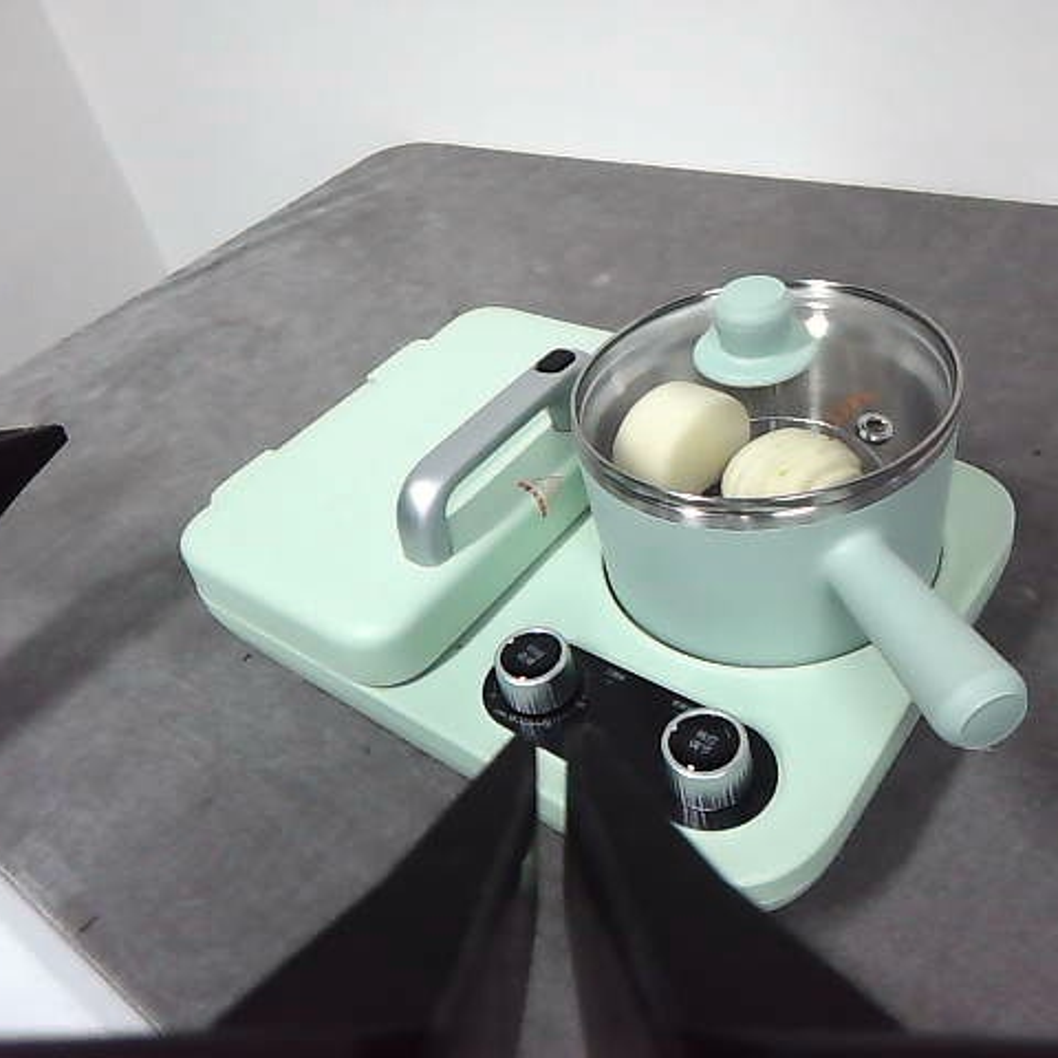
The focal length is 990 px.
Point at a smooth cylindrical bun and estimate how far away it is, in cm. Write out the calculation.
Location: (684, 430)
Edge pixels: (631, 410), (727, 458)
Size in the image = sqrt((727 - 631)^2 + (458 - 410)^2) = 107 px
Real size ≈ 4.8 cm
Distance = focal length * real size / size in the image = 990 * 4.8 / 107 = 44.4 cm
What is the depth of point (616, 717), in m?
0.407
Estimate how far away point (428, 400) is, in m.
0.556
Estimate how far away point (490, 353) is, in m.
0.581
